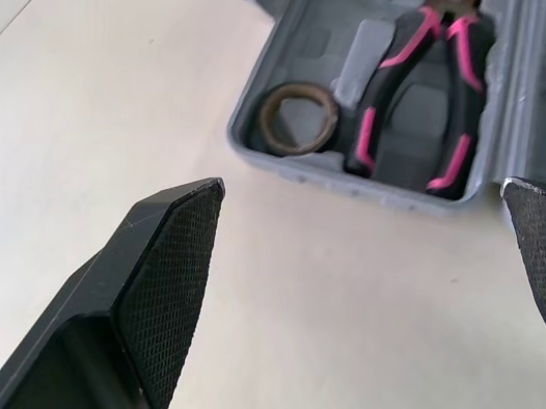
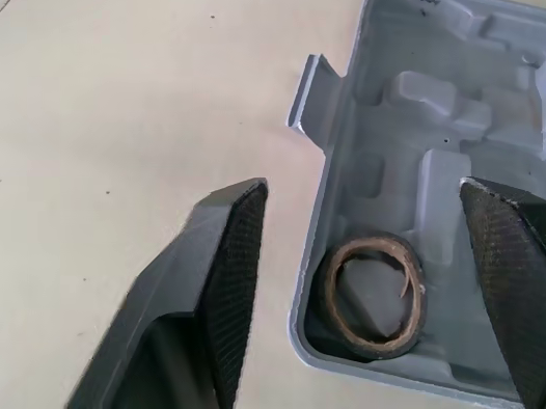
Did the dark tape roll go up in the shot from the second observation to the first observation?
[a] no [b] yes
[b] yes
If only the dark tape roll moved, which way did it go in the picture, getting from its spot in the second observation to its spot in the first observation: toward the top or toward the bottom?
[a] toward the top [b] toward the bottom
[a] toward the top
